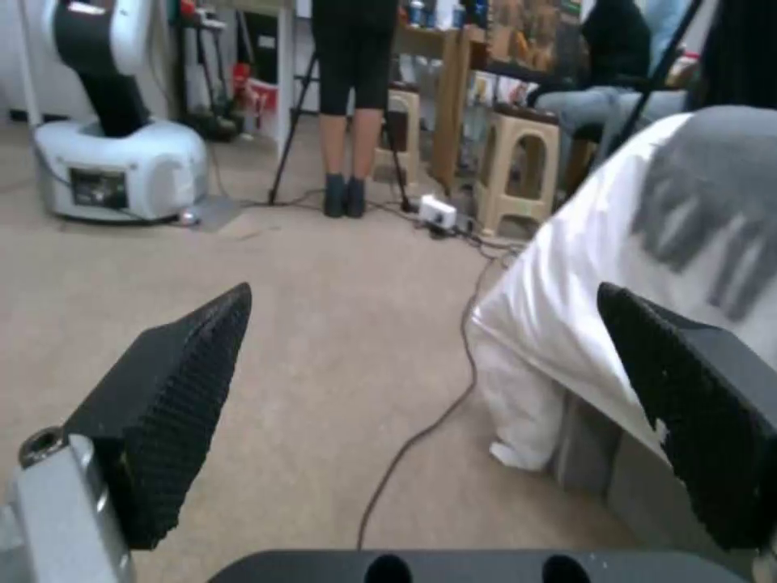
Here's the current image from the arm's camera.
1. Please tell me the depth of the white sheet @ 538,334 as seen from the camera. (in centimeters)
About 66.0 cm
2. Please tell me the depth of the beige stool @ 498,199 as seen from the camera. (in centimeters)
About 180.9 cm
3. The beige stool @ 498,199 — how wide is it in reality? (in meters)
About 0.345 m
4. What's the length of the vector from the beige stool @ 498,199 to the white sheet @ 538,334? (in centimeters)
About 123.4 cm
